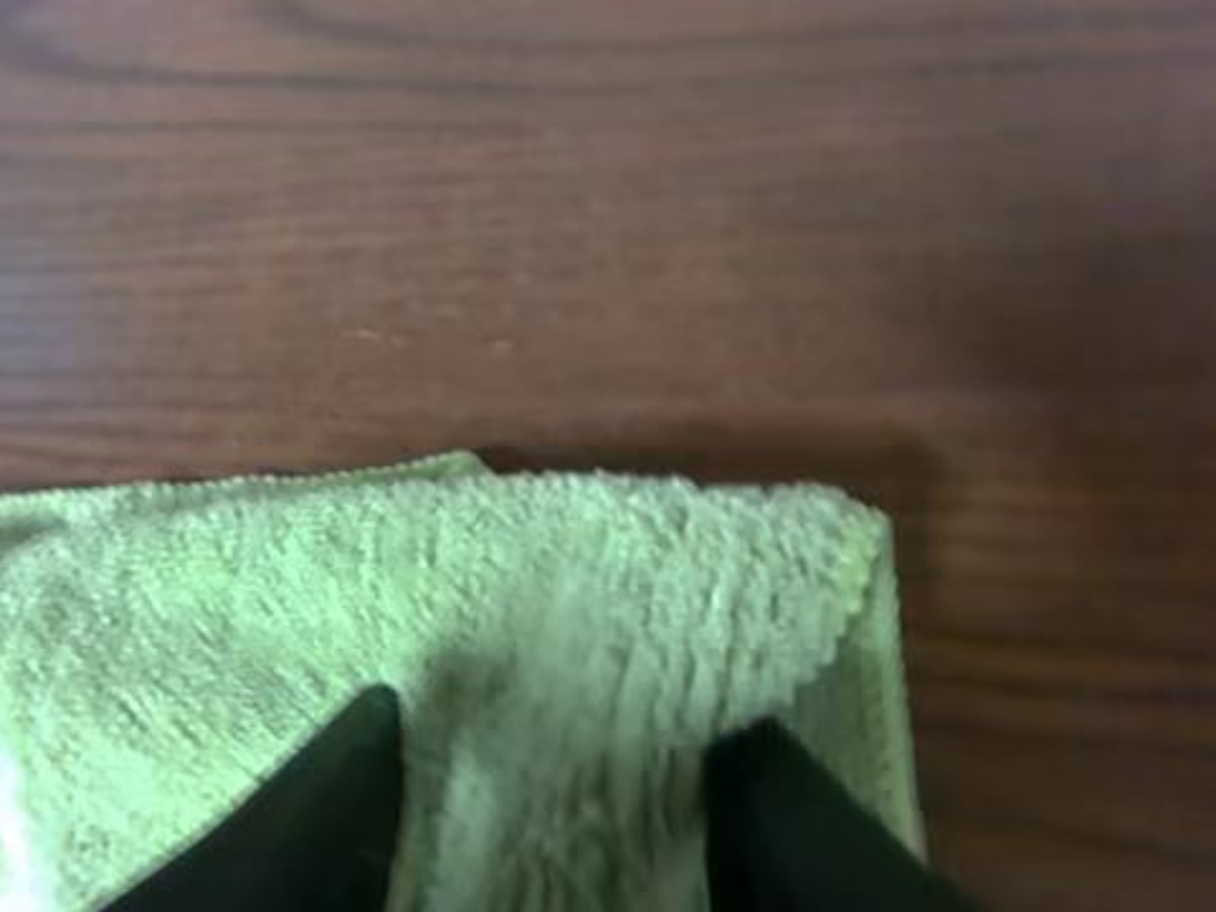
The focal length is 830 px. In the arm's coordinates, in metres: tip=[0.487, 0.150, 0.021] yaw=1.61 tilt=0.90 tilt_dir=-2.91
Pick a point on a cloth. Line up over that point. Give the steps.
Cloth: pixel (46, 659)
Where the gripper would land: (554, 757)
Offset right in the picture: about -0.085 m
Offset up in the picture: about 0.016 m
Picture right, in the arm's axes = (cos(yaw), sin(yaw)) = (cos(1.61), sin(1.61)) = (-0.039, 0.999)
Picture up, in the arm's axes = (-sin(yaw), cos(yaw)) = (-0.999, -0.039)
Move = offset right * picture right + offset up * picture up = -0.085 * (-0.039, 0.999) + 0.016 * (-0.999, -0.039) = (-0.013, -0.086) m
Target = tip + move = (0.487, 0.150) + (-0.013, -0.086) = (0.474, 0.064) m
Distance to move = sqrt((-0.013)^2 + (-0.086)^2) = 0.087 m
Lined up before the move (within 0.02 m)? 0.087 >= 0.02, so no
